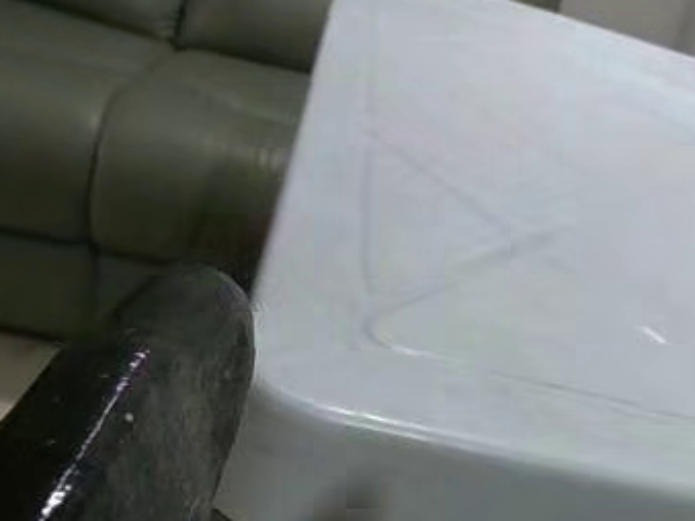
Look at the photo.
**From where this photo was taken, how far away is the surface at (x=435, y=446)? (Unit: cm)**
I'd estimate 21.7 cm.

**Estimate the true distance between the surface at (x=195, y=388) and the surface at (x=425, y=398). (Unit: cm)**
roughly 15.4 cm

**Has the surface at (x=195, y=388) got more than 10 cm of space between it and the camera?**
no

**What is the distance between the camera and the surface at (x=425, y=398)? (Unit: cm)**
The camera is 23.0 cm from the surface at (x=425, y=398).

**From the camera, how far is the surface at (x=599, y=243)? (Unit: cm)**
The depth is 36.1 cm.

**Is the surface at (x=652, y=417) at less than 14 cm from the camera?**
no

